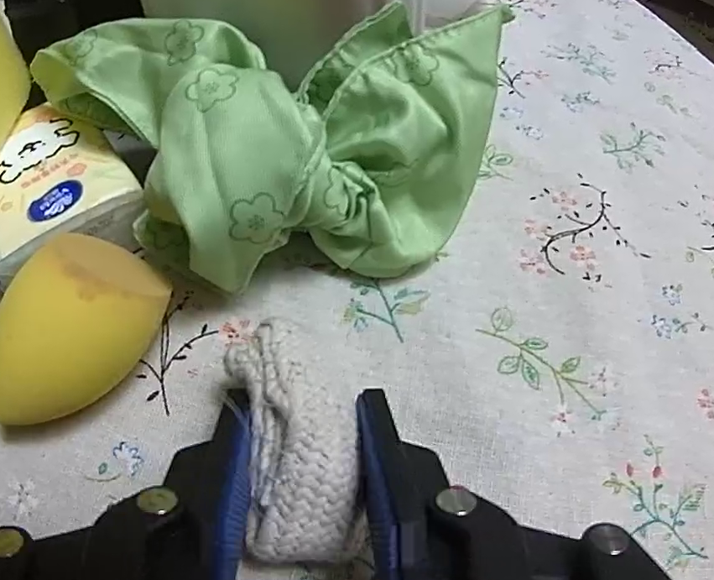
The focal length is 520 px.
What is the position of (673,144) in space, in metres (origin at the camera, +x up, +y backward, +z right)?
(0.071, -0.218, 0.162)

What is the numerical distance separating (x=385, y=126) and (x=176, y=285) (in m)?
0.078

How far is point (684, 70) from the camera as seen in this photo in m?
0.274

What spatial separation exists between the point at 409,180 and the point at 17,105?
14.3 cm

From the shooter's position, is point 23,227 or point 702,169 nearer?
point 23,227

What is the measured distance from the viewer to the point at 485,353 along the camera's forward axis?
14.4cm

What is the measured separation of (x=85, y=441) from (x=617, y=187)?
0.692 feet

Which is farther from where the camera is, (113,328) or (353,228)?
(353,228)

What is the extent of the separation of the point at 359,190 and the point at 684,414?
12.1 centimetres

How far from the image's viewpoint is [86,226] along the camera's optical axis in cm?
13.3

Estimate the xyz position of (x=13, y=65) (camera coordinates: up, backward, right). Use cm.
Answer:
(8.2, -14.3, -12.3)

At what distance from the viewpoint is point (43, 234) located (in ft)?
0.411

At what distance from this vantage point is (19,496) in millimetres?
105

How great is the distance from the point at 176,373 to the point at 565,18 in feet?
1.068

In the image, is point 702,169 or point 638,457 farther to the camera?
point 702,169

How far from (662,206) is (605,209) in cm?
3.3

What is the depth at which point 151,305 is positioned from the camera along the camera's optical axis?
0.120 meters

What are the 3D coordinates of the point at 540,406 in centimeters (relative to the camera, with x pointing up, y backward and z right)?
(-3.2, -13.5, 5.1)

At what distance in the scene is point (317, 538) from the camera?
97 millimetres

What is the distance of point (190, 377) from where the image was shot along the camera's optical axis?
133 mm

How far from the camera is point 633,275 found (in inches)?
6.51

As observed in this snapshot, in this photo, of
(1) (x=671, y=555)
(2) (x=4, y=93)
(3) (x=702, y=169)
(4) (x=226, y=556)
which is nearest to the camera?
(4) (x=226, y=556)

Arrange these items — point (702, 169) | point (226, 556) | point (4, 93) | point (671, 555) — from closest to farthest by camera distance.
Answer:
point (226, 556) < point (671, 555) < point (4, 93) < point (702, 169)
